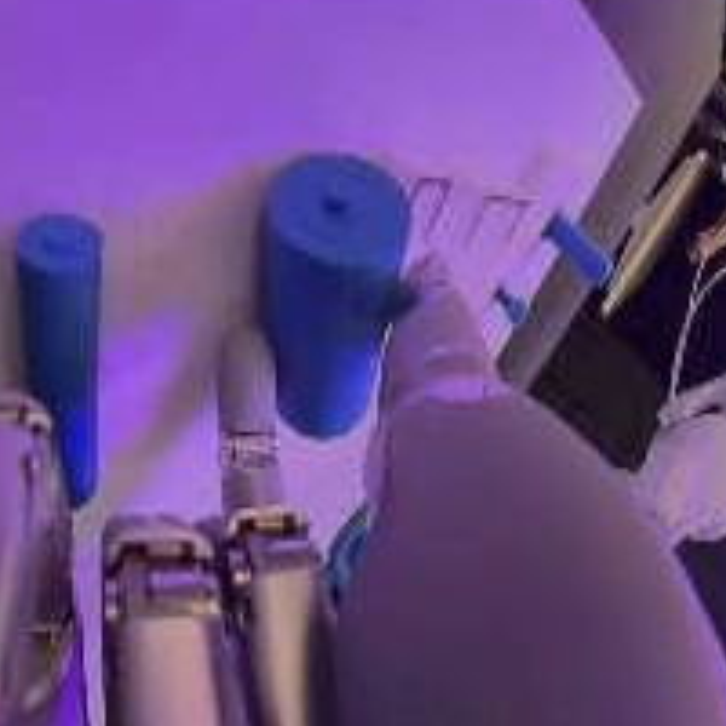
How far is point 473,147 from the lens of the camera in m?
0.17

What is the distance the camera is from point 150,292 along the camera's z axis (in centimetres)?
10.1

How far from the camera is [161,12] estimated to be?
0.07m

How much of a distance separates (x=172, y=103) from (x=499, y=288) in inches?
8.60

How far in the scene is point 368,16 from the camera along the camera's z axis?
105 mm

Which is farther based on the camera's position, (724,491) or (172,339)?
(724,491)

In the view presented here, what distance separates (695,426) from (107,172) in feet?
1.45

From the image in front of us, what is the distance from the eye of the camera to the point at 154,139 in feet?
0.27

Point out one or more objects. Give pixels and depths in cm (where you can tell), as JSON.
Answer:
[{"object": "stubby blue cylinder", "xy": [332, 288]}, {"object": "thinner blue peg", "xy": [59, 343], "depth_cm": 7.1}]

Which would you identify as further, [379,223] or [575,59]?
[575,59]

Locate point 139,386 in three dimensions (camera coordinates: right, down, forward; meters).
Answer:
(-0.055, 0.003, 0.113)

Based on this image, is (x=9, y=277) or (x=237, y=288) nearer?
(x=9, y=277)

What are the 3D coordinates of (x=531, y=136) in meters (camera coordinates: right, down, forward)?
(0.074, -0.082, 0.205)

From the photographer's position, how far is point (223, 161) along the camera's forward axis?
0.10m

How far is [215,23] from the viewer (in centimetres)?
8.0

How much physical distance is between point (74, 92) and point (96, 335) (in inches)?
1.28

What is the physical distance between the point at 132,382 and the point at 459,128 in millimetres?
121

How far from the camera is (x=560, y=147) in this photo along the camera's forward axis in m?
0.24
